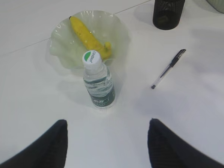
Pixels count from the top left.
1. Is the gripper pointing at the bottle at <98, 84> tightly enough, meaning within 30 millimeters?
no
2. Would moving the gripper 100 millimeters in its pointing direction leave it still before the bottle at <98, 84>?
yes
